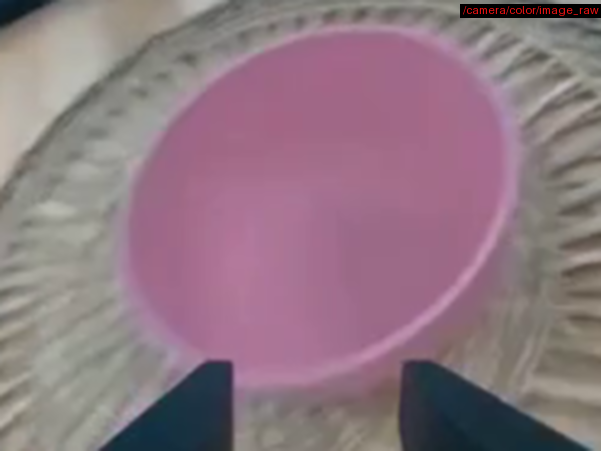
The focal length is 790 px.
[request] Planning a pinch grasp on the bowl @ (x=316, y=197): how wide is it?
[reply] about 14.7 cm
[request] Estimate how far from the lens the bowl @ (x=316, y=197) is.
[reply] about 35.1 cm
